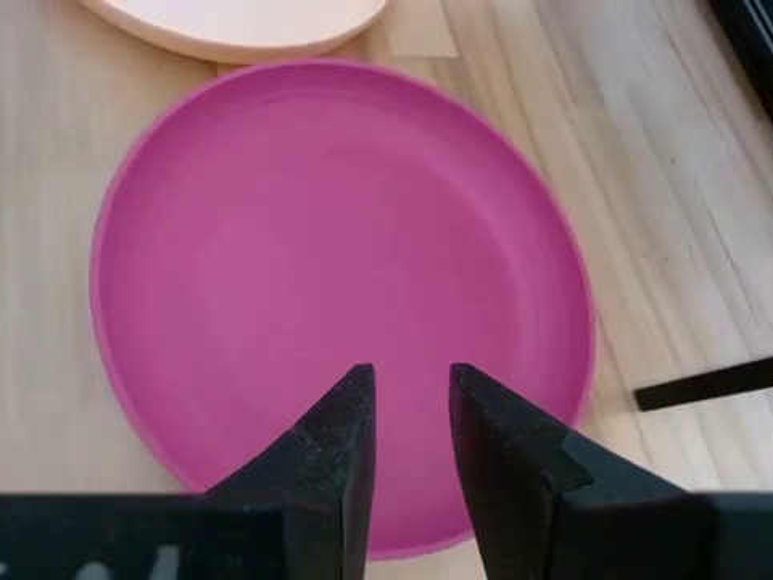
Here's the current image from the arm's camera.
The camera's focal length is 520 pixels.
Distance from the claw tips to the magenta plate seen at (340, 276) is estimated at 11.3 cm.
